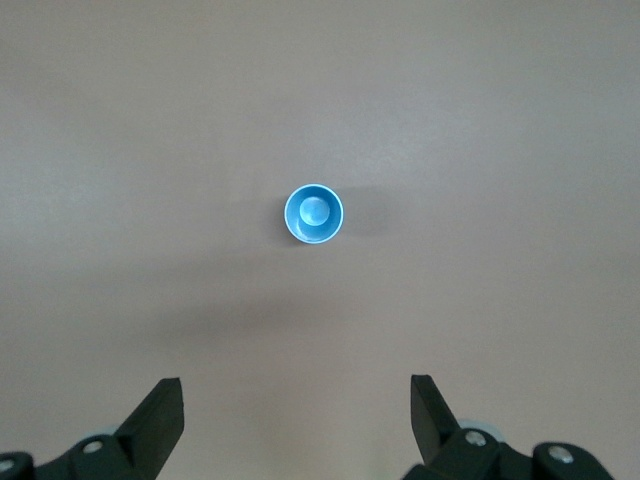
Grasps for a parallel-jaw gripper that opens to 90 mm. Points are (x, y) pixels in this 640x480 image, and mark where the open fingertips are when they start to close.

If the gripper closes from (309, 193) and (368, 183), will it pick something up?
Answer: No

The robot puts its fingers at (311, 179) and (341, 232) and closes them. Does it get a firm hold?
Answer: Yes

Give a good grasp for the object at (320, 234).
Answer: [[309, 181], [338, 234]]

